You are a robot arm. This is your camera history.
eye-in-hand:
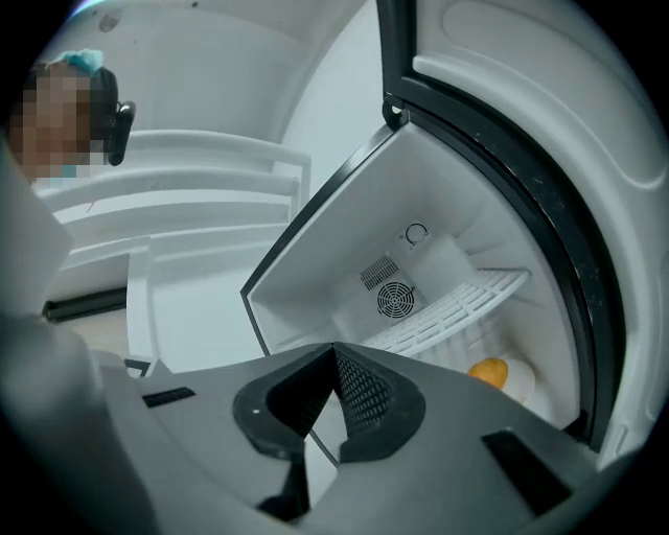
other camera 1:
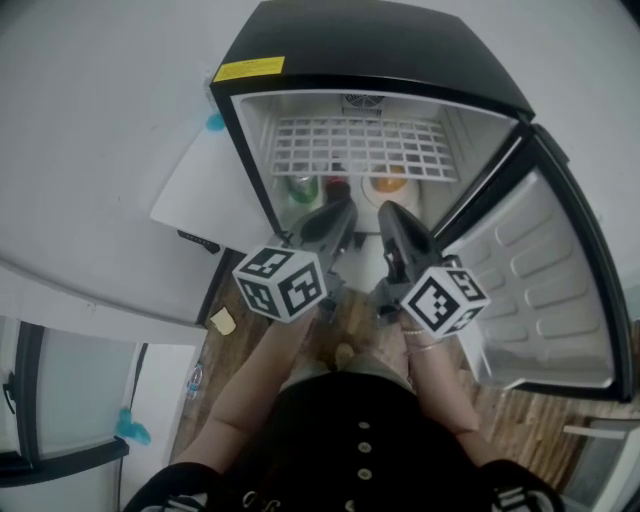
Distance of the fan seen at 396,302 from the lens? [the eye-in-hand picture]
about 33.7 cm
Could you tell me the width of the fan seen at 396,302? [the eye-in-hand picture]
about 8.5 cm
